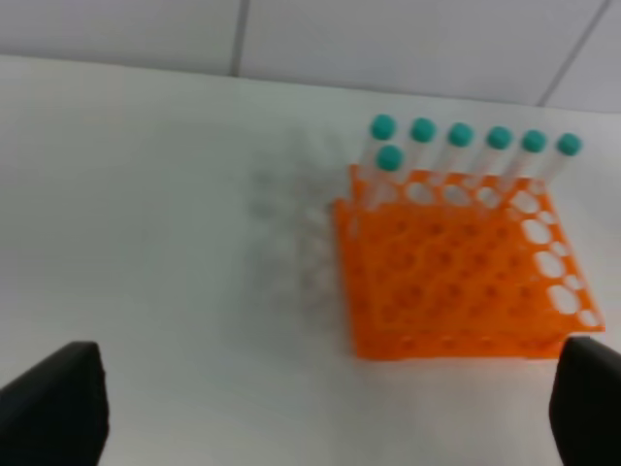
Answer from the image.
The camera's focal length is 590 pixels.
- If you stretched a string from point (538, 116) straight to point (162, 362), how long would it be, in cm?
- 55.4 cm
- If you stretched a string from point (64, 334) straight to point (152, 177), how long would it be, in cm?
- 16.9 cm
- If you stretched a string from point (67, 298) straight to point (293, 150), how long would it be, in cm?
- 26.4 cm
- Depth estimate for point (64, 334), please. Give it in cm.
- 42.3 cm
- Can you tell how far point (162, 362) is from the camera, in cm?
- 43.1 cm
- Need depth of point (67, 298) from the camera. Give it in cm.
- 44.1 cm
